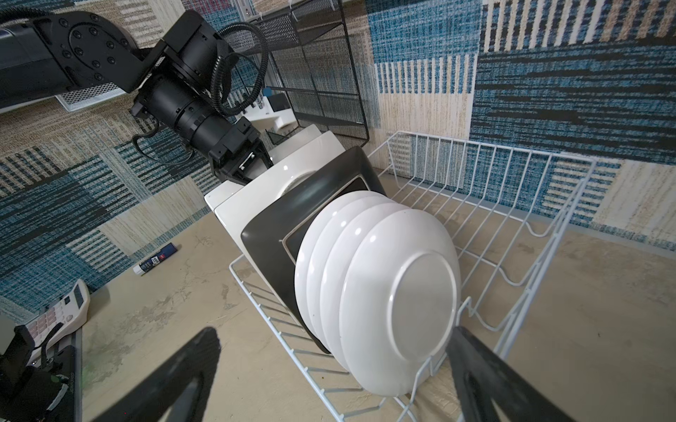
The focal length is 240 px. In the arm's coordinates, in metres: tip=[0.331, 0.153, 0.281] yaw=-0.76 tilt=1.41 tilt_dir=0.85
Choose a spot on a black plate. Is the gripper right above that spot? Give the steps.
Black plate: pixel (273, 233)
Where the gripper would land: below the picture
Gap right in the picture ≈ -0.084 m
Gap up in the picture ≈ 0.157 m
Picture right, in the arm's axes = (cos(yaw), sin(yaw)) = (cos(-0.76), sin(-0.76)) = (0.725, -0.689)
Picture up, in the arm's axes = (-sin(yaw), cos(yaw)) = (0.689, 0.725)
Move = gap right * picture right + gap up * picture up = -0.084 * (0.725, -0.689) + 0.157 * (0.689, 0.725) = (0.047, 0.172) m
New position = tip + move = (0.331, 0.153) + (0.047, 0.172) = (0.378, 0.325) m
Length of the move = sqrt(0.047^2 + 0.172^2) = 0.178 m
Lined up (within 0.02 m)? 0.178 >= 0.02, so no
